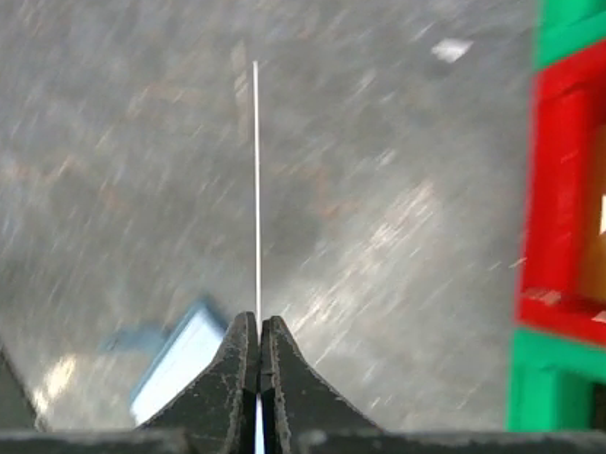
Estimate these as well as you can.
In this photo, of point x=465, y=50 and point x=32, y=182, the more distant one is point x=32, y=182.
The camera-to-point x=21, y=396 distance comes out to 46.7 cm.
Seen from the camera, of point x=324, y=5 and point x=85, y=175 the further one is point x=85, y=175.
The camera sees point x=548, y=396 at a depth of 25.0 cm.
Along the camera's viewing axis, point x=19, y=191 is 49.0 cm out.
